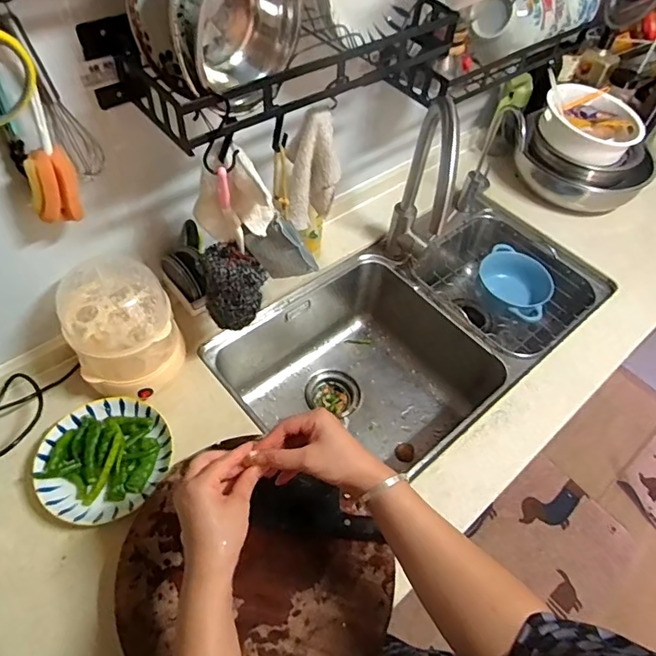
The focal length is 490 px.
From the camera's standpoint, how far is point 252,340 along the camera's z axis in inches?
36.11

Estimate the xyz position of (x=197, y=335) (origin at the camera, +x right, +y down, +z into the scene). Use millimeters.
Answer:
(-218, 13, 820)

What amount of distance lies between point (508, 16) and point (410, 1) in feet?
0.713

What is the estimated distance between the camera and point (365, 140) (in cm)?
99.2

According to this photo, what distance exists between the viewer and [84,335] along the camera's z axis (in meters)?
0.648

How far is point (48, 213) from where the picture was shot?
0.566 metres

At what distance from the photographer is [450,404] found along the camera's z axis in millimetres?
986

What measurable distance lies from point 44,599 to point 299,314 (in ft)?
1.938

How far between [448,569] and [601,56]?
3.984ft

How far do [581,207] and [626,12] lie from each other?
1.366 feet

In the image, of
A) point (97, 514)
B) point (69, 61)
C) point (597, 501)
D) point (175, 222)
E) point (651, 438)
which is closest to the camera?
point (69, 61)

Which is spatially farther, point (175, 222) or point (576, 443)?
point (576, 443)

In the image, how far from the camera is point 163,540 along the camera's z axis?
0.591m

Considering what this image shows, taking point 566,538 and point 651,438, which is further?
point 651,438

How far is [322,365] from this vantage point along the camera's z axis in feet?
3.406

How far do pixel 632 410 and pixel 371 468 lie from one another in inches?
63.36

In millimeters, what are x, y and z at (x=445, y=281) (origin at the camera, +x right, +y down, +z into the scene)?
(257, -102, 1079)

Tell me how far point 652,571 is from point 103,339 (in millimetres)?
1605

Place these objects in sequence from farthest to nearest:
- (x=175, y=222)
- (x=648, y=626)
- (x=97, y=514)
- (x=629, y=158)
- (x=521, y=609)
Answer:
(x=648, y=626) > (x=629, y=158) > (x=175, y=222) > (x=97, y=514) > (x=521, y=609)

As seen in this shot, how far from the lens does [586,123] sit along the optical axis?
1.015 metres

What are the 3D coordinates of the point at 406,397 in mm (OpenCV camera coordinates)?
(161, 142, 1011)

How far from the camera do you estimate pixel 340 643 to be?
21.23 inches
